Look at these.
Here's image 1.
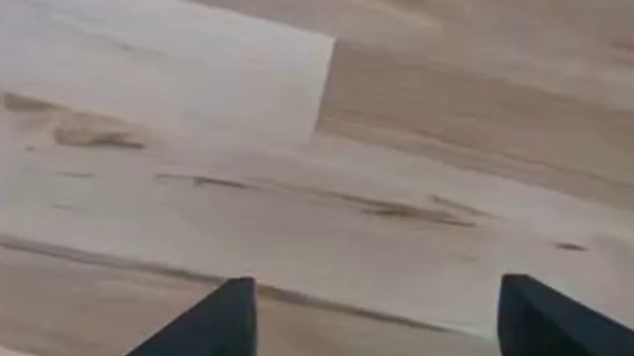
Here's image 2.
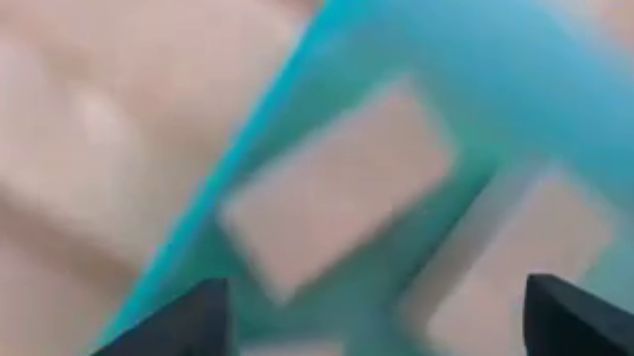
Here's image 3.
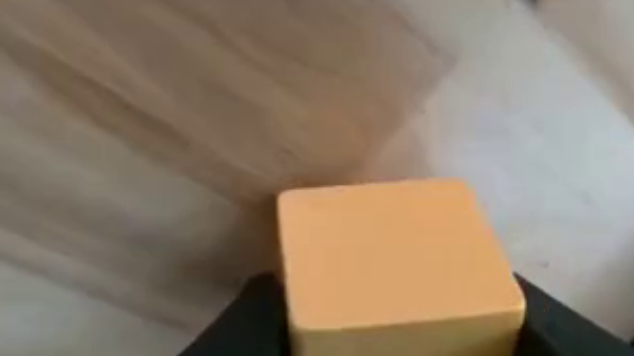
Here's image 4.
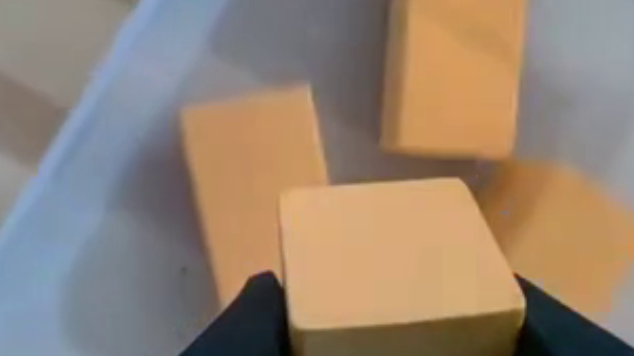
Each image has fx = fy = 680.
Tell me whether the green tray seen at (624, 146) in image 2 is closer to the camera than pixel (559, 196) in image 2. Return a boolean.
False
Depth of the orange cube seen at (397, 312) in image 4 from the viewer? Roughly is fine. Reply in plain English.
I'd estimate 3 inches.
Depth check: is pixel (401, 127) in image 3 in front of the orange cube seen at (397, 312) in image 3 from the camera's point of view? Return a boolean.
False
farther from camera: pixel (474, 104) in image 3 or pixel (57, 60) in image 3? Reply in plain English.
It would be pixel (474, 104) in image 3.
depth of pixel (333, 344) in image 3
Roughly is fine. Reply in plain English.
I'd say 3 inches.
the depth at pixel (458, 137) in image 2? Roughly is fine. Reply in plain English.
Looks like 9 inches.
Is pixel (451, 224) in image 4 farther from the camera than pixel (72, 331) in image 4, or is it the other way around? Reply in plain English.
It would be pixel (72, 331) in image 4.
